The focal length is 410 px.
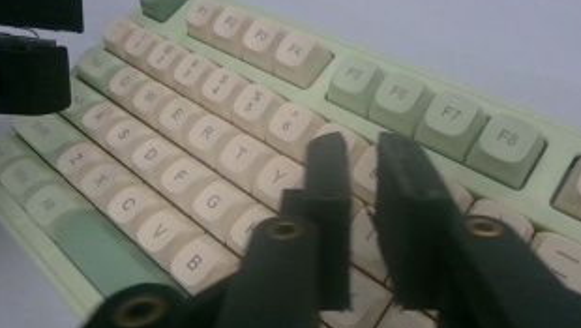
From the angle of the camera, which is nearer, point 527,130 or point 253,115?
point 527,130

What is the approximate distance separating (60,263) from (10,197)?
45mm

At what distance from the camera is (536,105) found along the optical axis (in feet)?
0.529

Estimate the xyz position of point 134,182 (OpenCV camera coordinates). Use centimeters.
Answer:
(-5.8, 0.7, 15.9)

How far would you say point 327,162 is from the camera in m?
0.091

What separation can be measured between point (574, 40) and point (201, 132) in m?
0.168

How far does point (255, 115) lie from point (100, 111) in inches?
2.95

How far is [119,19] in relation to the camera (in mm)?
208

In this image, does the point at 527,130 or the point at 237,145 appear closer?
the point at 527,130

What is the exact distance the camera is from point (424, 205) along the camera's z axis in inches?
2.83

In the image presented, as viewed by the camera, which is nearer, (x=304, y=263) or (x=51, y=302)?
(x=304, y=263)

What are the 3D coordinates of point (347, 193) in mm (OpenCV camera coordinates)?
(11, 6, 78)

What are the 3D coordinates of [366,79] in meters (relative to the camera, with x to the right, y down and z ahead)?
(0.027, -0.030, 0.141)

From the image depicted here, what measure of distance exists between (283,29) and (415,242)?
123 millimetres

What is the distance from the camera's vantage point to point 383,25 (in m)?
0.210

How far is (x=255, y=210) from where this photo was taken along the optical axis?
0.136 metres

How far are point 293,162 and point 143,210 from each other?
0.056m

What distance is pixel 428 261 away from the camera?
0.242 ft

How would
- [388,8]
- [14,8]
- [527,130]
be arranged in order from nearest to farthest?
1. [527,130]
2. [14,8]
3. [388,8]

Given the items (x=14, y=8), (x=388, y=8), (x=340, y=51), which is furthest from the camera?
(x=388, y=8)

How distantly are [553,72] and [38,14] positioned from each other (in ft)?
0.741

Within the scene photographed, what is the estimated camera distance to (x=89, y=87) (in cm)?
19.8

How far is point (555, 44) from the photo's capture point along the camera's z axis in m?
0.175
